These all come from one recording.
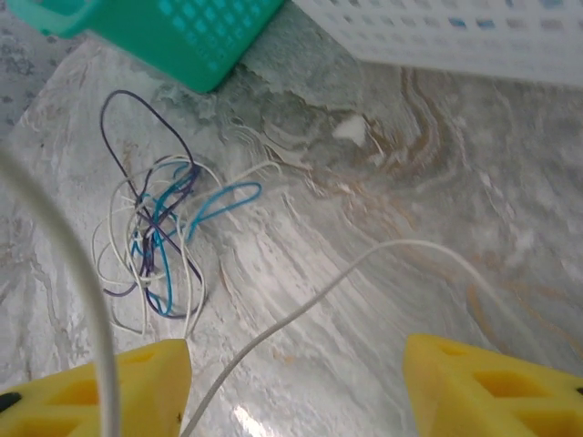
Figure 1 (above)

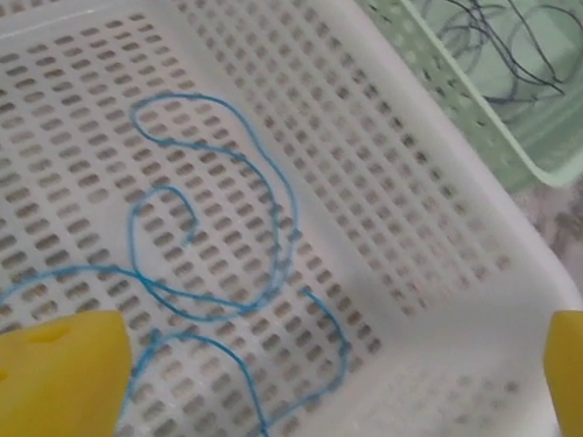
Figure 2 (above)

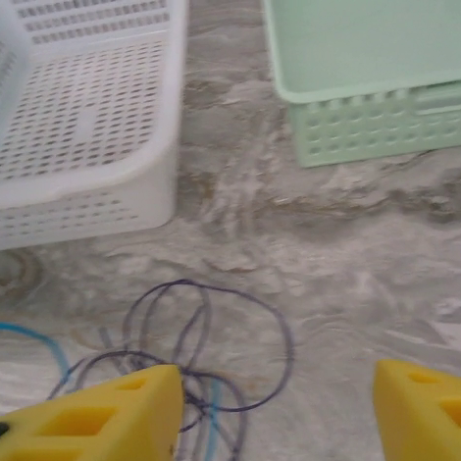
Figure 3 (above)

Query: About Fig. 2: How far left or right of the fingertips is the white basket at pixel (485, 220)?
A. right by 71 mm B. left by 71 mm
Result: A
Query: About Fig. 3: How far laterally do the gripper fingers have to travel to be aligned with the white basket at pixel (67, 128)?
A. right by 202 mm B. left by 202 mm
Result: B
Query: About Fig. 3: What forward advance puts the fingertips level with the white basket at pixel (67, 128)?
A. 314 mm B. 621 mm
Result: A
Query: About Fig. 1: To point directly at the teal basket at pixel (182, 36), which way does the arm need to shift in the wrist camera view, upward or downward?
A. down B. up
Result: B
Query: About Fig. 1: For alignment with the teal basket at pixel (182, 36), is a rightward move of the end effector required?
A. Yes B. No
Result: B
